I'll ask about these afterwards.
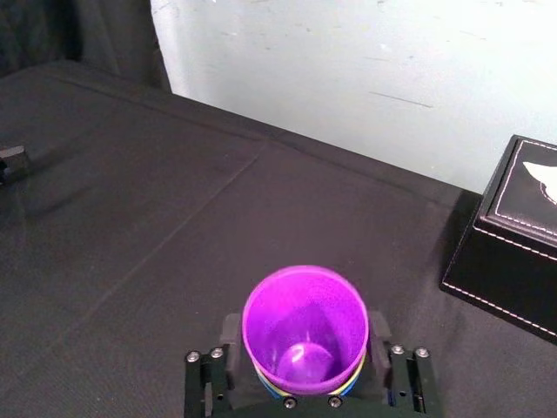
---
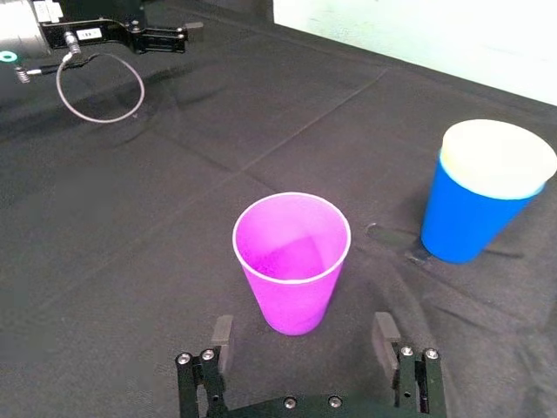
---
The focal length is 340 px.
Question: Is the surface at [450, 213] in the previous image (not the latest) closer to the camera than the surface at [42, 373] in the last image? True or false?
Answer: False.

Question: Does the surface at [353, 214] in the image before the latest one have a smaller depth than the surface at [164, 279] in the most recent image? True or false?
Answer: False.

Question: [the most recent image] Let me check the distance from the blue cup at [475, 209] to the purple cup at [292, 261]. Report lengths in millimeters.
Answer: 123 mm.

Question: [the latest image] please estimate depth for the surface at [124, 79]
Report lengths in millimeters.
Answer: 504 mm.

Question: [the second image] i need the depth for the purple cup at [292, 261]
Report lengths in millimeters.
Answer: 245 mm.

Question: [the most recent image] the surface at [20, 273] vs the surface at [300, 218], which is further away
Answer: The surface at [20, 273].

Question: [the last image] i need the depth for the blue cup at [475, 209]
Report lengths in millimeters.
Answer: 213 mm.

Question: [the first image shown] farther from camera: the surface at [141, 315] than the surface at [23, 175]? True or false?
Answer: False.

